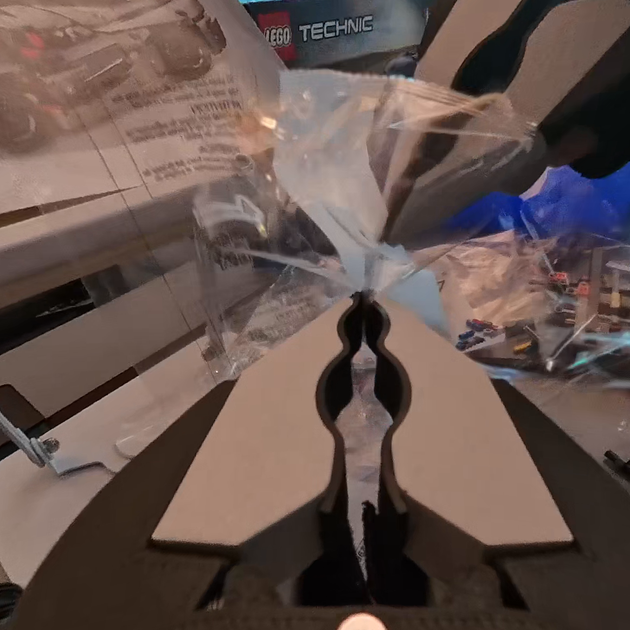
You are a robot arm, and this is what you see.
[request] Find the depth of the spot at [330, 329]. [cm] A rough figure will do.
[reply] 11
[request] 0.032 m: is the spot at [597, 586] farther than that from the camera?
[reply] yes
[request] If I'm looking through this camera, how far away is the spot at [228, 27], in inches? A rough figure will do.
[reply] 11
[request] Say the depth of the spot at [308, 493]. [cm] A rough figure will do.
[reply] 7
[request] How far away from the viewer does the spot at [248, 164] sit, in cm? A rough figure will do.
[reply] 27
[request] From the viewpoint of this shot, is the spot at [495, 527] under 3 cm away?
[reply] no
